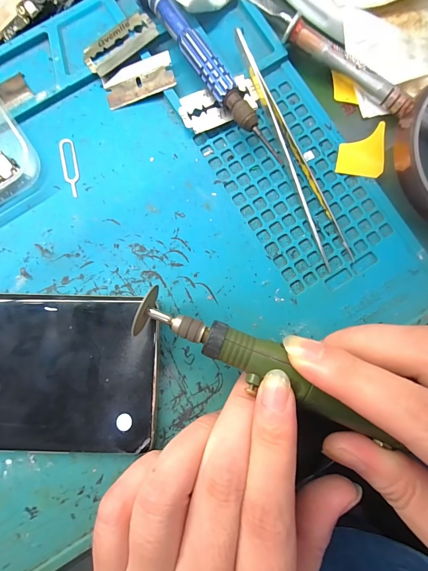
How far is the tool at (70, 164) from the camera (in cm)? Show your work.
Edge pixels: (64, 138), (76, 198)
True span across the line of sight ≈ 3.3 cm
Span in the image = √((76 - 64)² + (198 - 138)²) = 61 px
Focal length ≈ 280 px
Depth = focal length × true span / span in the image = 280 × 3.3 / 61 = 15.1 cm
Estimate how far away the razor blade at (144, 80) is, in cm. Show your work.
Edge pixels: (104, 87), (171, 61)
True span across the line of sight ≈ 3.9 cm
Span in the image = √((171 - 104)² + (87 - 61)²) = 72 px
Depth = focal length × true span / span in the image = 280 × 3.9 / 72 = 15.2 cm
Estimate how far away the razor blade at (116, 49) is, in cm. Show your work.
Edge pixels: (88, 68), (152, 20)
True span across the line of sight ≈ 4.4 cm
Span in the image = √((152 - 88)² + (68 - 20)²) = 80 px
Depth = focal length × true span / span in the image = 280 × 4.4 / 80 = 15.4 cm
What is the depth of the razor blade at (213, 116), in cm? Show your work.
Edge pixels: (181, 119), (255, 90)
True span across the line of sight ≈ 4.3 cm
Span in the image = √((255 - 181)² + (119 - 90)²) = 79 px
Depth = focal length × true span / span in the image = 280 × 4.3 / 79 = 15.2 cm
